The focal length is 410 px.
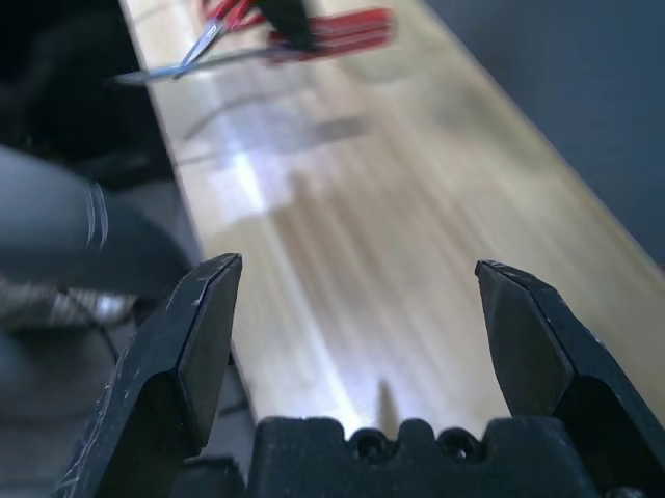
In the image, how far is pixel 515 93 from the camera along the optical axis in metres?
0.353

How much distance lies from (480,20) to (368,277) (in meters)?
0.266

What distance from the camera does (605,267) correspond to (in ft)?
0.880

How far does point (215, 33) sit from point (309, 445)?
1.341ft

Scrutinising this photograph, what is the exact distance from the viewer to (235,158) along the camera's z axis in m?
0.311

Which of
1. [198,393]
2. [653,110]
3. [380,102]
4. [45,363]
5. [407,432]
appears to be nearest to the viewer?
[407,432]

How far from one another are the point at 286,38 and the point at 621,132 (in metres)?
0.235

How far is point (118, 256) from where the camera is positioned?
373 mm

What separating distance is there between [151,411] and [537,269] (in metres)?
0.257

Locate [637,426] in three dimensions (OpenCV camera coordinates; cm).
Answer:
(5.2, 2.9, 6.7)

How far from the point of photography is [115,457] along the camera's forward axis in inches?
2.52

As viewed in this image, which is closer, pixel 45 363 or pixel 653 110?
pixel 653 110

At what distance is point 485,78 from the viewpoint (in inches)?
14.11

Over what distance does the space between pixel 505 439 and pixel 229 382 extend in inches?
31.10

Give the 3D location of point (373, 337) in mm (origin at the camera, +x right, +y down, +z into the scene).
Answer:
(29, 52, 244)

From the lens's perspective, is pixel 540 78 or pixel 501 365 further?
pixel 540 78

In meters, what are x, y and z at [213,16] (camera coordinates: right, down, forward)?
(-0.107, -0.227, 0.393)

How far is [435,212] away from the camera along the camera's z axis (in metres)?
0.288

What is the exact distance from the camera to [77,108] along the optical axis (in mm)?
897

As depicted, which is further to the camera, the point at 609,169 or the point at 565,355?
the point at 609,169

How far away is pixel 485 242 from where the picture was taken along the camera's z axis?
0.276m

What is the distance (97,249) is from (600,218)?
1.289 feet

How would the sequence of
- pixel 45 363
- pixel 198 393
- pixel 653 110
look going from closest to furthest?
pixel 198 393
pixel 653 110
pixel 45 363
